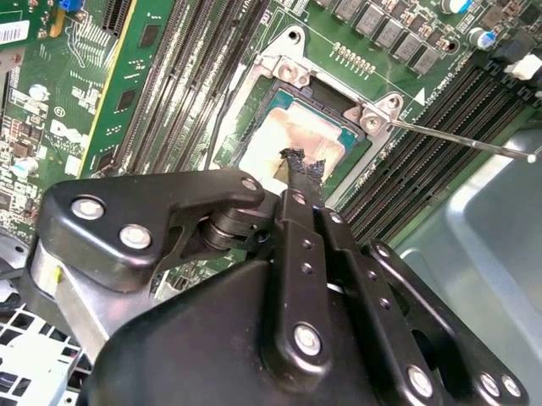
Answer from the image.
1. Give a pixel on the cpu, and its distance along the optical axis in centimetres. Not visible? Then just say "None".
(x=284, y=136), 16.1cm
2. Where in the image can you see a thin locking lever? Not visible? Then just say "None".
(x=457, y=139)
